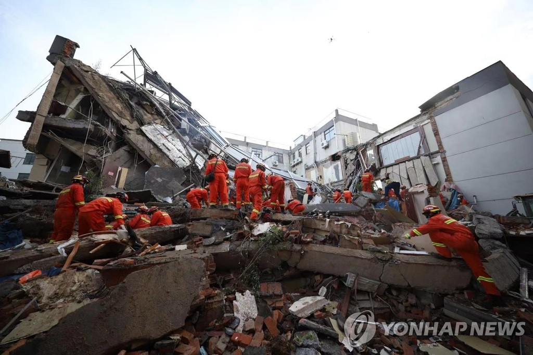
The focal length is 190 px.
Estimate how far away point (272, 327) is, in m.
2.716
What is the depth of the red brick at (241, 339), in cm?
243.8
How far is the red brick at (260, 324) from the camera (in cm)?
273.4
